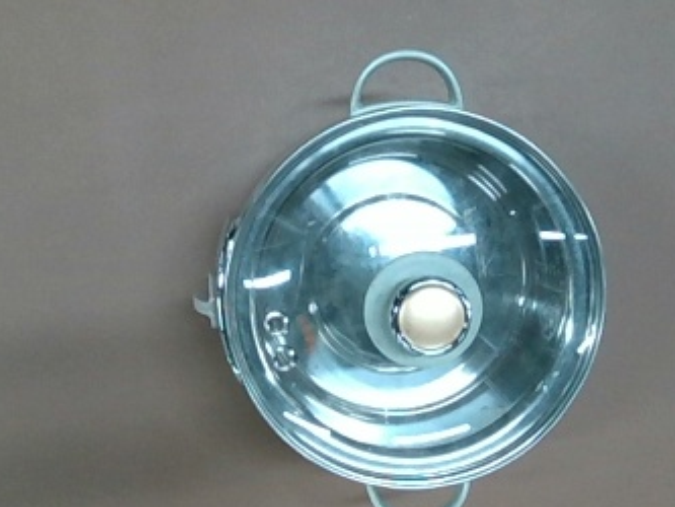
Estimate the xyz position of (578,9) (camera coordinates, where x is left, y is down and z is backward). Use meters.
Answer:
(-0.186, -0.187, -0.608)

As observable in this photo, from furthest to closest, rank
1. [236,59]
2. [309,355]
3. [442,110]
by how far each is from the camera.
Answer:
[236,59] > [309,355] > [442,110]

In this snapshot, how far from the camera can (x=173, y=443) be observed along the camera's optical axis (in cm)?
61.7

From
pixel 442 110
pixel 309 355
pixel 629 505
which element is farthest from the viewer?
pixel 629 505

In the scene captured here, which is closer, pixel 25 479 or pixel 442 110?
pixel 442 110

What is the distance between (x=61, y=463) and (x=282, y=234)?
0.263 meters

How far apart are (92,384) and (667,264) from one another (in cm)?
46.8

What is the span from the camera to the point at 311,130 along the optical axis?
1.985 feet

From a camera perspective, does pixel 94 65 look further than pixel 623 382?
No

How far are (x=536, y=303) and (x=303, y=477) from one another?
9.29 inches

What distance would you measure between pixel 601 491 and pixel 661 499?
0.054 meters

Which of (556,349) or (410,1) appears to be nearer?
(556,349)

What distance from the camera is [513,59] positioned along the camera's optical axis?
0.608 m

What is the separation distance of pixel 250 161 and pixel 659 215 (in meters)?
0.327

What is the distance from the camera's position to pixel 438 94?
1.998 ft

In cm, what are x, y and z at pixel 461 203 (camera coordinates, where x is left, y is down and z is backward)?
(-9.0, -3.6, -57.2)

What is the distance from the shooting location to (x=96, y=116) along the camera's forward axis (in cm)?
59.5

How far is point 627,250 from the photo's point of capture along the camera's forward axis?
62.5 centimetres

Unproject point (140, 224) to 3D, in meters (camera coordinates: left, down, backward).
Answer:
(0.149, -0.022, -0.603)

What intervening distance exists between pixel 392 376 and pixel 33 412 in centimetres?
28.3

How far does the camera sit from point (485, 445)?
1.696ft

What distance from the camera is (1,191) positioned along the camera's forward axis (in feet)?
1.952

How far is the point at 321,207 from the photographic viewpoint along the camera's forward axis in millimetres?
564
